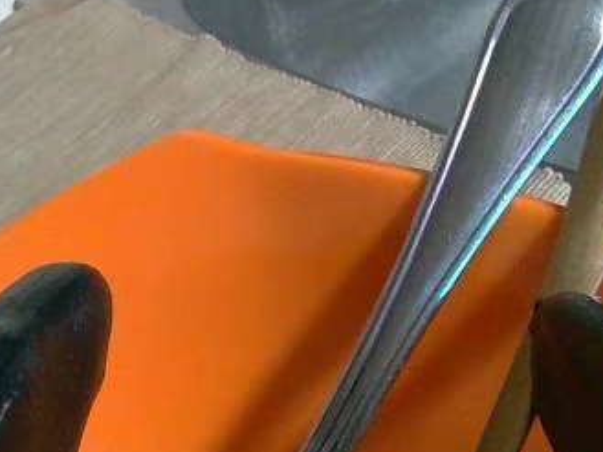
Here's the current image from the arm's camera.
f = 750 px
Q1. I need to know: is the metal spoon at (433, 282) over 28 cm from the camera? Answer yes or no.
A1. no

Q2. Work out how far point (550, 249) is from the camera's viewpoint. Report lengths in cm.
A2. Estimated at 11.8 cm.

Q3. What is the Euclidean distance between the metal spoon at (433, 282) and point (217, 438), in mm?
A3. 51 mm or so.

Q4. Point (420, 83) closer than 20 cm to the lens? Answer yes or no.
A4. no

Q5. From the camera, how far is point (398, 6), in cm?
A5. Around 53.4 cm.

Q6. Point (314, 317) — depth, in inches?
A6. 5.2 in.

